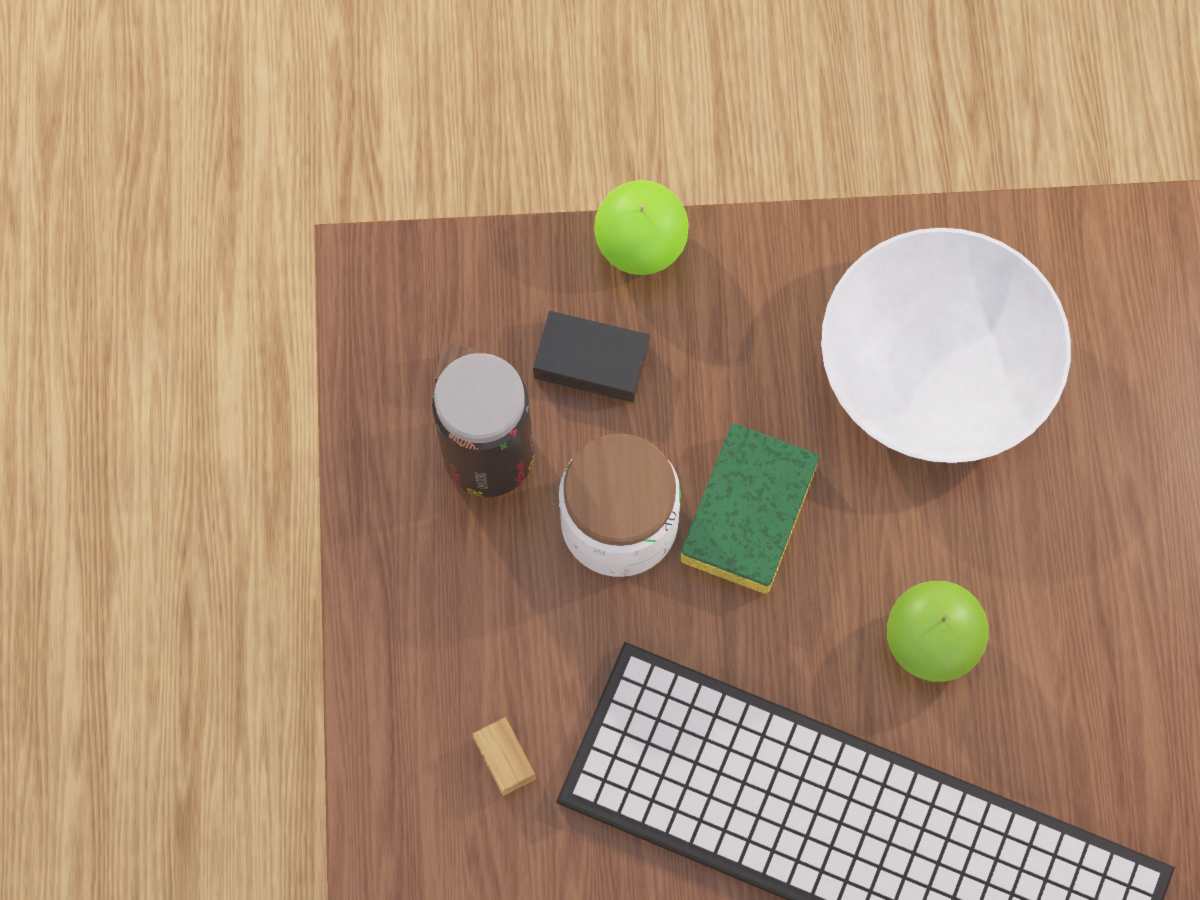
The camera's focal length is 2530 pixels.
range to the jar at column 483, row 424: 1.80 m
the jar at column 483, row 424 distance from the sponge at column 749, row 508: 0.23 m
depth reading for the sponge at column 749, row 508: 1.90 m
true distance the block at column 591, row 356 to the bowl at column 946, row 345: 0.28 m
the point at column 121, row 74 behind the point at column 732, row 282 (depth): 0.84 m
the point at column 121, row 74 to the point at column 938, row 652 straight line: 1.39 m
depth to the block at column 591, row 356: 1.95 m
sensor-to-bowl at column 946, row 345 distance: 1.97 m
